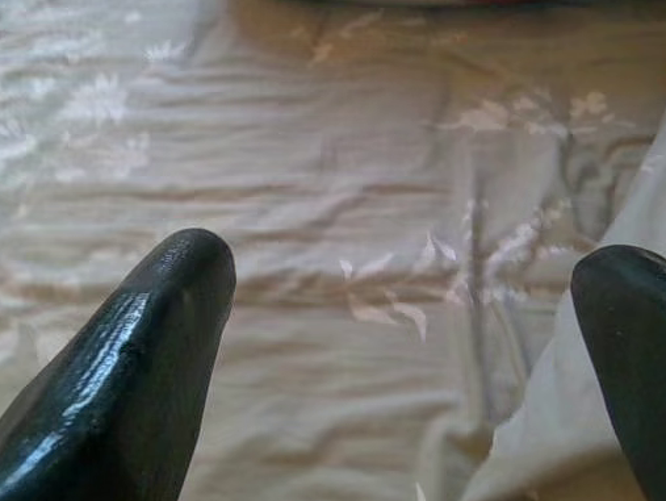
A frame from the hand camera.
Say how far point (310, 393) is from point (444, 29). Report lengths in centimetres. Best guess: 48 cm.
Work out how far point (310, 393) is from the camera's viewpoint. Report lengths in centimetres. Roughly 38 cm.
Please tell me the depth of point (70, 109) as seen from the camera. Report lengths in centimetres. Its depth is about 59 cm.
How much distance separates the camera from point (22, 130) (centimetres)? 57 cm or so.
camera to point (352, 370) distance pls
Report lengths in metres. Approximately 0.39 m.
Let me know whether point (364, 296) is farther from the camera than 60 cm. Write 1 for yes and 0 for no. 0
